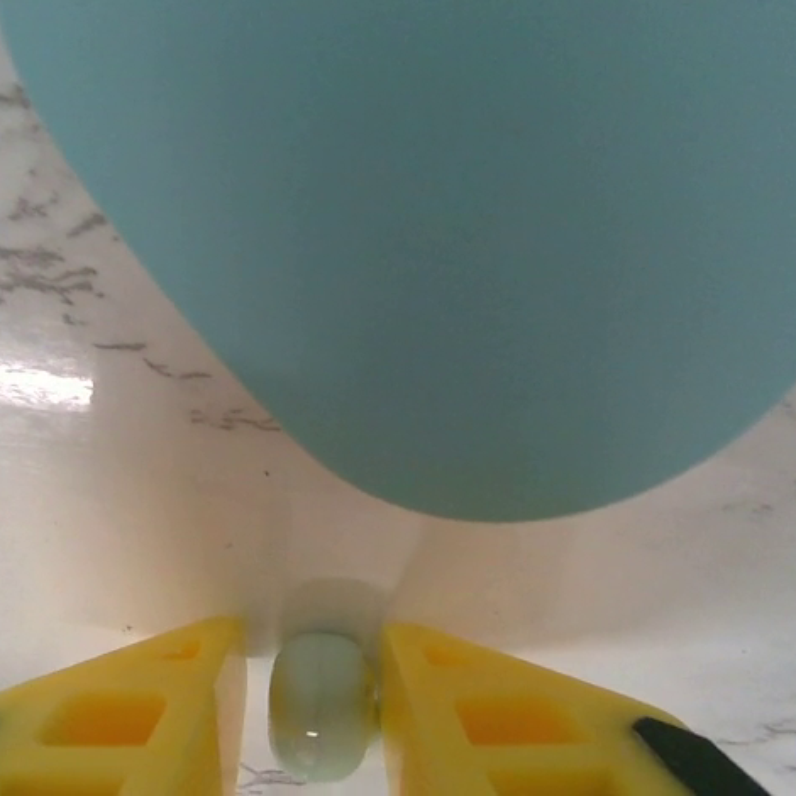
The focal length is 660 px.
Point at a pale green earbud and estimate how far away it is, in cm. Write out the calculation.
Pixel: (322, 708)
Edge pixels: (270, 707), (376, 707)
Apparent size = 376 - 270 = 106 px
Real size ~ 1.5 cm
Distance = focal length * real size / apparent size = 660 * 1.5 / 106 = 9.3 cm
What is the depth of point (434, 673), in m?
0.073
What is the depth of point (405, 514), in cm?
8.1
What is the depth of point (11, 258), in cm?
6.5
